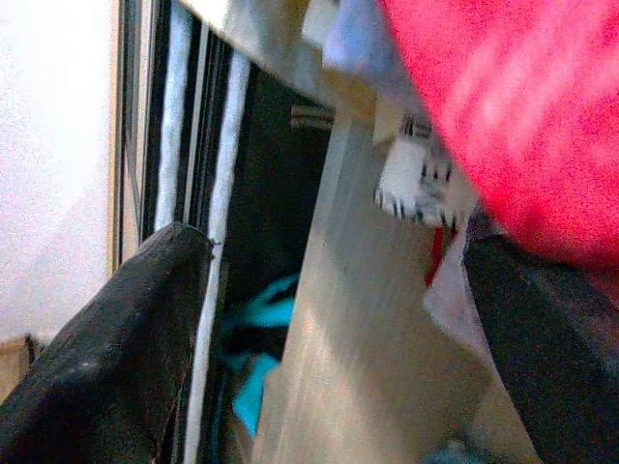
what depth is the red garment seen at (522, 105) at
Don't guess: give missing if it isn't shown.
about 2.8 in

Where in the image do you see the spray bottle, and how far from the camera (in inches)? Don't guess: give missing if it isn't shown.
missing

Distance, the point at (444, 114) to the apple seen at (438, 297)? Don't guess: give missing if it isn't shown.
missing

